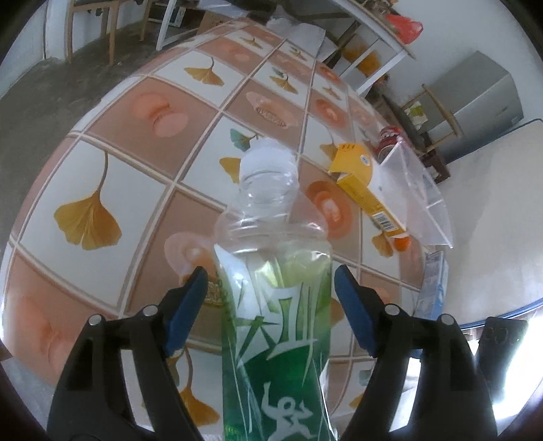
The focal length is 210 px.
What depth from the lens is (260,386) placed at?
7.3cm

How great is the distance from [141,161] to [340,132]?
11.26 inches

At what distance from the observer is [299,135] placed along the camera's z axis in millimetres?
240

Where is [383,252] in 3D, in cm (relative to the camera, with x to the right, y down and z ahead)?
(14.7, 4.3, 24.4)

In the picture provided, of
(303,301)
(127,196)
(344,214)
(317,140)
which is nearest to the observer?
(303,301)

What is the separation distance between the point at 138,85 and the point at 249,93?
13.5 centimetres

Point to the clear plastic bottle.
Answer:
[274,288]

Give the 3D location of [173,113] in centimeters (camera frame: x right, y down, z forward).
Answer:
(-8.9, -9.6, 15.7)

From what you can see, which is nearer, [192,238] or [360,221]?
[192,238]

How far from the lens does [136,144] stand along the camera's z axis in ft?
0.427

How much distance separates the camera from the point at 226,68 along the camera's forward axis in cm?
22.0

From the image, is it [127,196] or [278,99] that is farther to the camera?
[278,99]

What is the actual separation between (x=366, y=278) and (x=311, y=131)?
196 millimetres

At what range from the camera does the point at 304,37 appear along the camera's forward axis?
3.095 feet

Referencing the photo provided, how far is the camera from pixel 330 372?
14.7cm

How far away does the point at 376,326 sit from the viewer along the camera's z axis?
67 millimetres

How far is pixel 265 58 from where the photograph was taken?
287mm

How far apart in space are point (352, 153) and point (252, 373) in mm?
247
